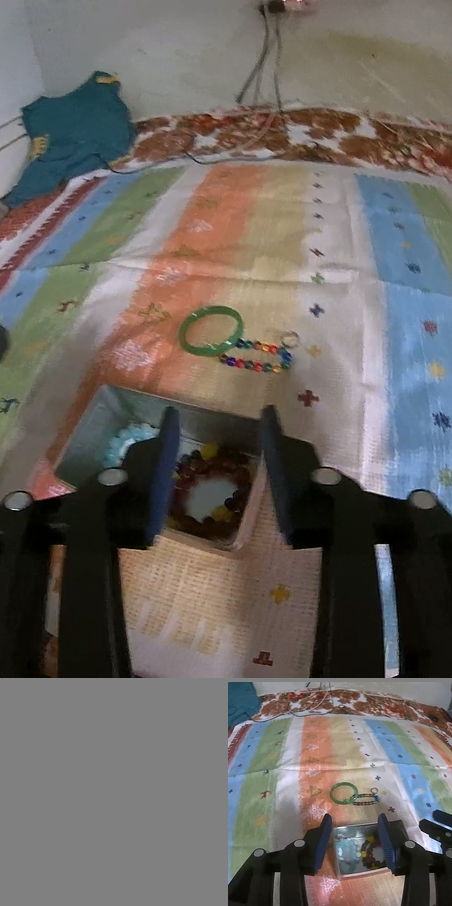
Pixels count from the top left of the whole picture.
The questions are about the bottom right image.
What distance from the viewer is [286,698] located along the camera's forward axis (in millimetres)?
737

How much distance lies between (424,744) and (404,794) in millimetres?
418

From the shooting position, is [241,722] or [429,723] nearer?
[241,722]

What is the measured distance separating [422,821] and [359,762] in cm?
33.0

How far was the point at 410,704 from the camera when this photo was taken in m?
0.86

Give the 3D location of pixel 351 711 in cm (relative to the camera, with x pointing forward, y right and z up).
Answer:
(72.4, 5.9, 48.2)

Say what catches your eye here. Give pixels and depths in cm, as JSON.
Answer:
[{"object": "tin", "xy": [345, 831], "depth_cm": 26.5}]

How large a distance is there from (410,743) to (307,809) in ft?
1.84

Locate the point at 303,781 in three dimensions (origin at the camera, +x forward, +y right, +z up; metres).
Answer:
(0.382, -0.102, 0.033)

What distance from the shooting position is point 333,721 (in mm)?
618

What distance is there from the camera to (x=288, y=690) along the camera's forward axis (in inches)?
30.74

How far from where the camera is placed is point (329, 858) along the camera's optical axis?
265 mm

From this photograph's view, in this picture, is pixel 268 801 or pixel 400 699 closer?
pixel 268 801

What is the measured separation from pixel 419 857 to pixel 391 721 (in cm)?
84.5

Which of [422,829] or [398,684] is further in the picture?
[398,684]

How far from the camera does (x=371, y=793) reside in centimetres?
38.2

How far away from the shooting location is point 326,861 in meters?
0.26

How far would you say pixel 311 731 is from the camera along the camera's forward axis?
0.54 m
